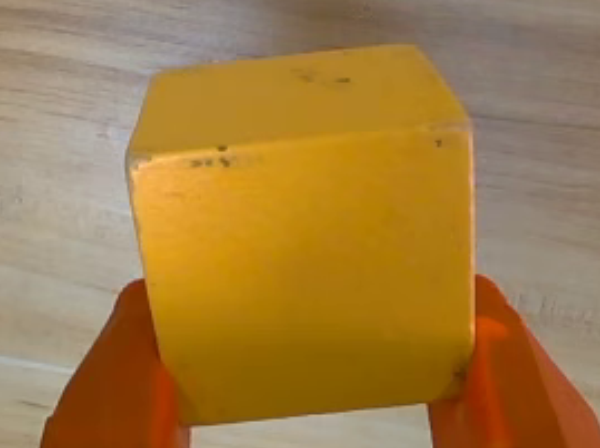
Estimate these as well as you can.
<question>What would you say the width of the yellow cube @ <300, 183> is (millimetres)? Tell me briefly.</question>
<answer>The true width of the yellow cube @ <300, 183> is 43 mm.</answer>
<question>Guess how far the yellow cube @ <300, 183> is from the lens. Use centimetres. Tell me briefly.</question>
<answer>In this image, the depth of the yellow cube @ <300, 183> is roughly 11.1 cm.</answer>
